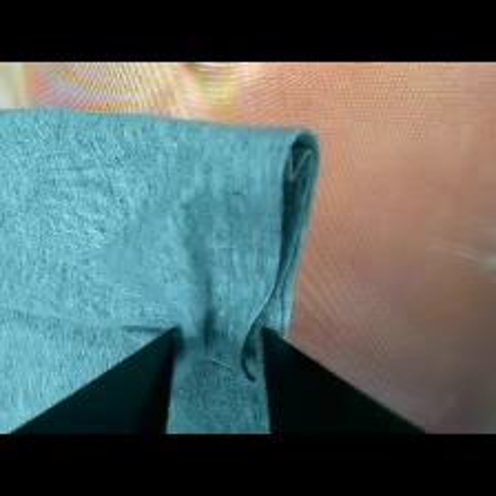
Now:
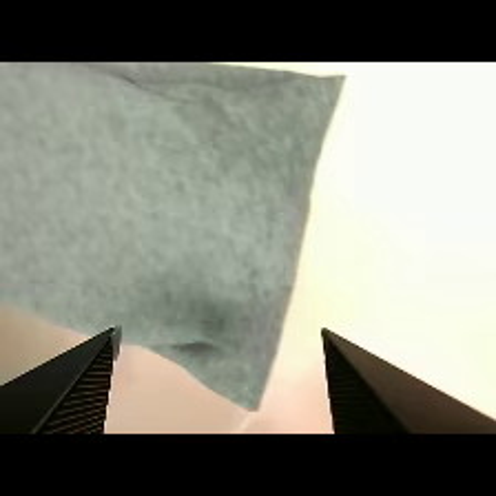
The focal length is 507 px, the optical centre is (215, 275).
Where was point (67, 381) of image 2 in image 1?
on the gripper
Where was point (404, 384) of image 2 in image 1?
on the gripper
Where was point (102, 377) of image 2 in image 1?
on the gripper
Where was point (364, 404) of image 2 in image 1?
on the gripper
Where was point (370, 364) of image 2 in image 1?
on the gripper
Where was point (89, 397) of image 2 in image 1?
on the gripper
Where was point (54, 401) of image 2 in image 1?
on the gripper
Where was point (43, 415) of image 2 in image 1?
on the gripper
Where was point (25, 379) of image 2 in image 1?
on the gripper
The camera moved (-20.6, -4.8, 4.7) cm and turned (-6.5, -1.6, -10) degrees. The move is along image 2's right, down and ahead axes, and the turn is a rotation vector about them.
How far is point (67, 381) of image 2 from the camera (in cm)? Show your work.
Same point in image 1: it moves with the camera, so can't triangulate
Depth by eye ≈ 14.7 cm
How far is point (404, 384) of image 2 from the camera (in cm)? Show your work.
Same point in image 1: it moves with the camera, so can't triangulate
Depth by eye ≈ 14.8 cm
